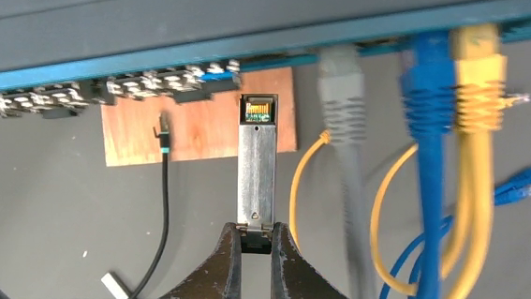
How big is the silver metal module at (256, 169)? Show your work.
Physical size: about 4.8 cm
Endpoints: (255, 229), (258, 94)
Size in pixels = sqrt((258 - 255)^2 + (229 - 94)^2) = 135 px
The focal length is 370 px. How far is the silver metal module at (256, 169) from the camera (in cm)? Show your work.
Distance = focal length * physical size / size in pixels = 370 * 4.8 / 135 = 13.2 cm
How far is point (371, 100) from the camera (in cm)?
38.1
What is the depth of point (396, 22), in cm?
10.0
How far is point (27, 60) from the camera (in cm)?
11.3
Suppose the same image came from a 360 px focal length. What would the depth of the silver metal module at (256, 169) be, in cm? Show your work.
Distance = focal length * physical size / size in pixels = 360 * 4.8 / 135 = 12.8 cm
